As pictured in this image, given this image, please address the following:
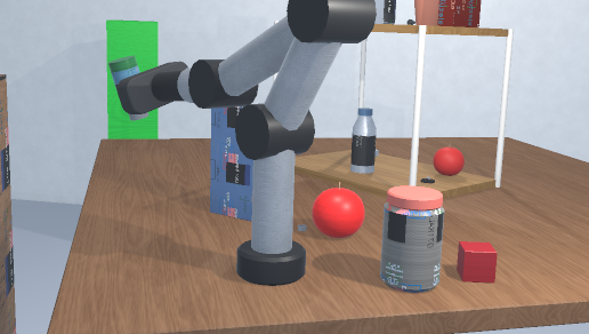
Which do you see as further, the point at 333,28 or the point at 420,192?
the point at 420,192

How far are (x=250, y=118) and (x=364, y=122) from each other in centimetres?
61.9

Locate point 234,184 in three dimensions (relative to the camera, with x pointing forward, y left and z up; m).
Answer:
(1.097, 0.096, -0.028)

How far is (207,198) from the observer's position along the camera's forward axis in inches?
48.18

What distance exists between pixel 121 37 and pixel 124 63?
1.858 metres

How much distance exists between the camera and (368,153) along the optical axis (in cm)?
139.8

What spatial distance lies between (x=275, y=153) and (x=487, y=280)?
313mm

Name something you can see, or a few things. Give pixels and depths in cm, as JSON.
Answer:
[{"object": "bottle", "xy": [363, 142], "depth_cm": 139.2}, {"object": "jar", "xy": [412, 238], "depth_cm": 79.9}, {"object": "block", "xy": [476, 262], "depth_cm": 85.1}]

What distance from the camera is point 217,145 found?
1.104m

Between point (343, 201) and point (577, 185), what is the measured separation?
68.2 centimetres

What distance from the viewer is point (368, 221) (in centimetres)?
111.2

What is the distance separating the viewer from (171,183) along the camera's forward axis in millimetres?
1326

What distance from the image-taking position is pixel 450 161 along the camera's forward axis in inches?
54.11

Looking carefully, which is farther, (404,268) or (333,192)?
(333,192)

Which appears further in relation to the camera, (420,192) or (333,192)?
(333,192)

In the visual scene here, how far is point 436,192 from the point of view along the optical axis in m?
0.824

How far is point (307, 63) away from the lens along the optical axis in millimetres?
744

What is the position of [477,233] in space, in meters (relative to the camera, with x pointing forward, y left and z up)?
(1.062, -0.287, -0.104)
